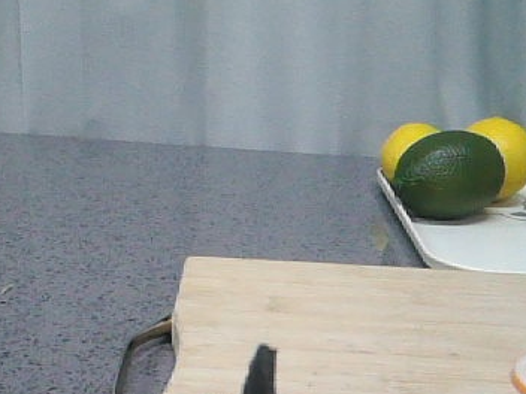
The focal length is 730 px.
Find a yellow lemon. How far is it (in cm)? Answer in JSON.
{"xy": [511, 141], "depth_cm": 58.0}
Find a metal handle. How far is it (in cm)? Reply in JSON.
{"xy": [160, 329], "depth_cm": 34.3}
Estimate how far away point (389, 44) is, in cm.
71.9
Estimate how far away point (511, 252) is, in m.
0.494
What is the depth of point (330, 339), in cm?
32.5
